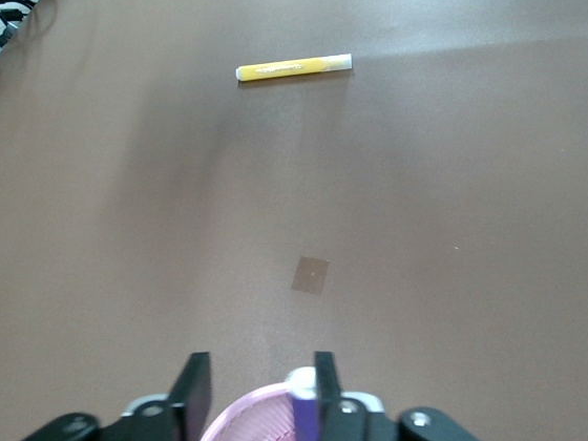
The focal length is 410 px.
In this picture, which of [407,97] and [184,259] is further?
[407,97]

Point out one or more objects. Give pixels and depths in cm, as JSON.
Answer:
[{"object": "holder", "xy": [253, 436], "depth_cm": 19.4}, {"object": "purple pen", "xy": [305, 426], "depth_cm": 17.0}, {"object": "yellow pen", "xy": [294, 67], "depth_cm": 46.5}]

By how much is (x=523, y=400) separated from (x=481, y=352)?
3.5 cm

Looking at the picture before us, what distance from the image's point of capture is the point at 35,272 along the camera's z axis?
356mm

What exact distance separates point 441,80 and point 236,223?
268 mm

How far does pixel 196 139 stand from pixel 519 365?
13.79 inches

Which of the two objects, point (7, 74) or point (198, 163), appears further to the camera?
point (7, 74)

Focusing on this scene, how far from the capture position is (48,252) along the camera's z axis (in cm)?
36.8

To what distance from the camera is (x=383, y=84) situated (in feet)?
1.452

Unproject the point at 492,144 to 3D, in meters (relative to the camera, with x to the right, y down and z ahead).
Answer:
(0.183, -0.070, 0.376)

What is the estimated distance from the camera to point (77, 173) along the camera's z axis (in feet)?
1.388

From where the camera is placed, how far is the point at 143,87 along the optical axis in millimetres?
497

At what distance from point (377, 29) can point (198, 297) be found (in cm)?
39.2

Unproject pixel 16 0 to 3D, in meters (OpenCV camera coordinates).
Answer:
(-0.460, -0.364, 0.660)

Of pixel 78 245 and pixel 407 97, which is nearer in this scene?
pixel 78 245

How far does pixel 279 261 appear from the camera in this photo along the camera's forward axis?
1.093 feet

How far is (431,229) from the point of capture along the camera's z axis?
1.092 feet

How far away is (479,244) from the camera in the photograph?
0.319 metres
